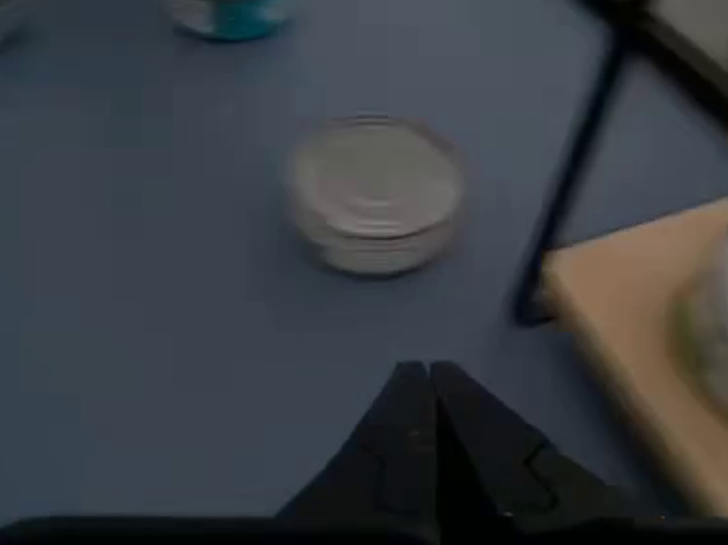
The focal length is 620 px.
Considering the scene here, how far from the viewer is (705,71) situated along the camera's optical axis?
39.7 centimetres

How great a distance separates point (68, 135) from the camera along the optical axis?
1.172 ft

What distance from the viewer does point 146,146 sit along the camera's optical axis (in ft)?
1.16

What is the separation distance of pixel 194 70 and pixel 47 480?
26.7 cm

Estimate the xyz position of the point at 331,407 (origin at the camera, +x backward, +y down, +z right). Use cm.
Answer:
(-26.0, 5.6, -1.4)

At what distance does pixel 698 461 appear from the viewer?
20.7cm

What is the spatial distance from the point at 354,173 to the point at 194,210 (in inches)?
3.43

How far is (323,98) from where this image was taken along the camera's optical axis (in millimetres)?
389

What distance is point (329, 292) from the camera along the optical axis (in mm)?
296

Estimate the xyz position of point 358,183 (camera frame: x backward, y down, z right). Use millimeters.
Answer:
(-299, -42, -3)

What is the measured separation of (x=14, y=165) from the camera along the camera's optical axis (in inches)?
13.36

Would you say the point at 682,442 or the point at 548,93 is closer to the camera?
the point at 682,442

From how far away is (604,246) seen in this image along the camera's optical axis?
0.866ft

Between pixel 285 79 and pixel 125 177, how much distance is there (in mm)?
122

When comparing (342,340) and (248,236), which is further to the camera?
(248,236)

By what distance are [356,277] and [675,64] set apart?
277mm

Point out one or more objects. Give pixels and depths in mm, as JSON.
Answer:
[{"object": "shelf", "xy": [665, 346], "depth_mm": 234}]
